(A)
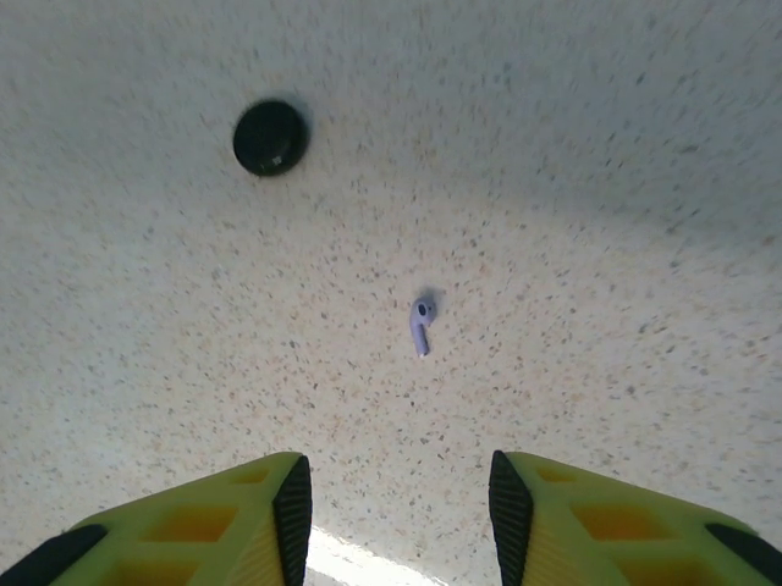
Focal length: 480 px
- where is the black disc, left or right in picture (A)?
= left
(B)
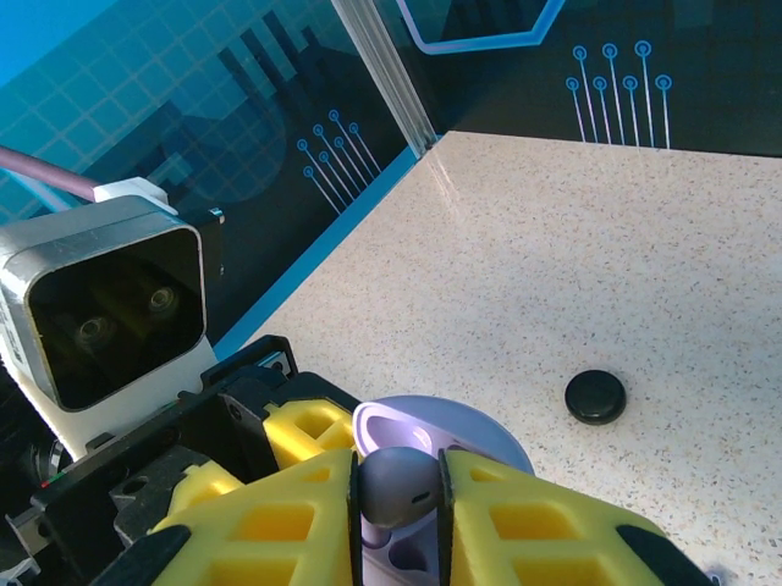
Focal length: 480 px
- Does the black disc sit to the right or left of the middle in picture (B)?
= right
